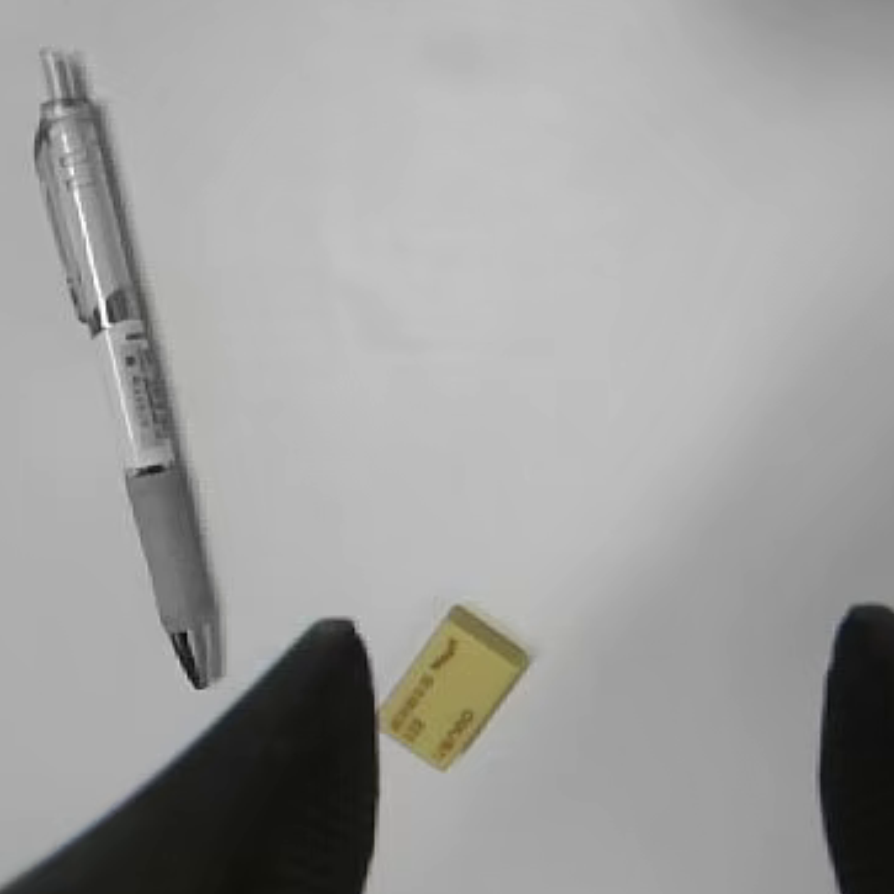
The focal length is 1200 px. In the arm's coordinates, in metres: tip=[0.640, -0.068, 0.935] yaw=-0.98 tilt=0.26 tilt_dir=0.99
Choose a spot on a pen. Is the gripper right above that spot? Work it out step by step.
Pen: at (70, 141)
Going straight down, the gripper lands at: (658, 439)
Offset right in the image ≈ -0.130 m
Offset up in the image ≈ 0.065 m
Image right, in the arm's axes = (cos(yaw), sin(yaw)) = (cos(-0.98), sin(-0.98)) = (0.557, -0.830)
Image up, in the arm's axes = (-sin(yaw), cos(yaw)) = (0.830, 0.557)
Move = offset right × image right + offset up × image up = -0.130 × (0.557, -0.830) + 0.065 × (0.830, 0.557) = (-0.018, 0.144) m
New position = tip + move = (0.640, -0.068) + (-0.018, 0.144) = (0.622, 0.076) m
Length of the move = √((-0.018)² + 0.144²) = 0.145 m
Lined up (within 0.02 m)? 0.145 ≥ 0.02, so no
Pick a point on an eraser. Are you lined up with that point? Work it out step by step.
Eraser: at (469, 663)
Going straight down, the gripper lands at: (658, 439)
Offset right in the image ≈ -0.043 m
Offset up in the image ≈ -0.051 m
Image right, in the arm's axes = (cos(yaw), sin(yaw)) = (cos(-0.98), sin(-0.98)) = (0.557, -0.830)
Image up, in the arm's axes = (-sin(yaw), cos(yaw)) = (0.830, 0.557)
Move = offset right × image right + offset up × image up = -0.043 × (0.557, -0.830) + (-0.051) × (0.830, 0.557) = (-0.066, 0.007) m
New position = tip + move = (0.640, -0.068) + (-0.066, 0.007) = (0.574, -0.061) m
Length of the move = √((-0.066)² + 0.007²) = 0.066 m
Lined up (within 0.02 m)? 0.066 ≥ 0.02, so no
